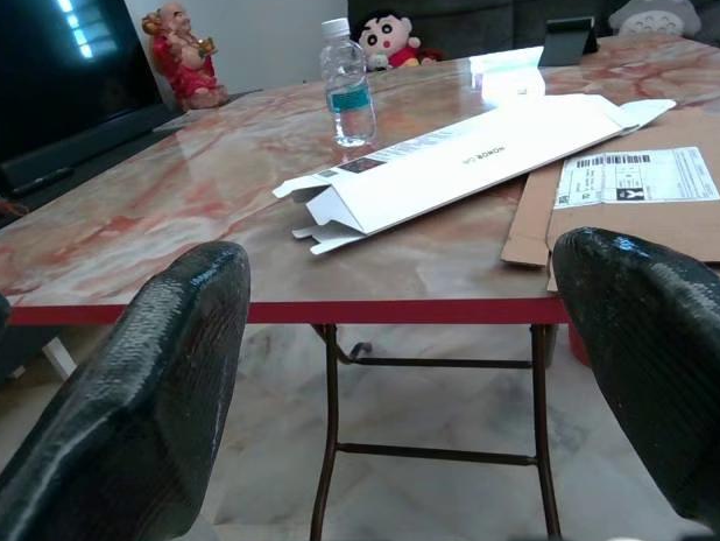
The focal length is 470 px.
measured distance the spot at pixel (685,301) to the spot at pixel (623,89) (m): 0.628
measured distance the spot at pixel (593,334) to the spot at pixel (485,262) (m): 0.209
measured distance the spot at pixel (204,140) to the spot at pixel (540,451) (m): 0.744
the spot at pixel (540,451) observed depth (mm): 771
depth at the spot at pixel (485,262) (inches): 11.6
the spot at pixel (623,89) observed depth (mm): 578
